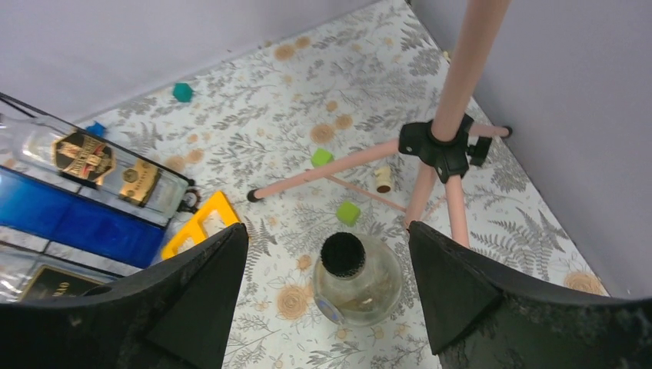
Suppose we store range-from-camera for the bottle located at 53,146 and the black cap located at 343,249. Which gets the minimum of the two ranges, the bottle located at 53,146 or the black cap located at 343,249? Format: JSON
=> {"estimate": "the black cap"}
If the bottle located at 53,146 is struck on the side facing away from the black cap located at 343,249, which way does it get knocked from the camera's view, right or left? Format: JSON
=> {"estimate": "right"}
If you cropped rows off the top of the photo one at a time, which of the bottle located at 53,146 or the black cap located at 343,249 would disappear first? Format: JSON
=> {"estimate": "the bottle"}
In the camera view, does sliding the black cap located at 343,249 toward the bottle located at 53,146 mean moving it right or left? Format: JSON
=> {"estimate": "left"}
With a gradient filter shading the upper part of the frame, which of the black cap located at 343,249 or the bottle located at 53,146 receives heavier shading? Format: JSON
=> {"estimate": "the bottle"}
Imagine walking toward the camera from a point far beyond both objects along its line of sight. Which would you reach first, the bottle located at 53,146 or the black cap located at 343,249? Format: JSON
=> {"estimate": "the bottle"}
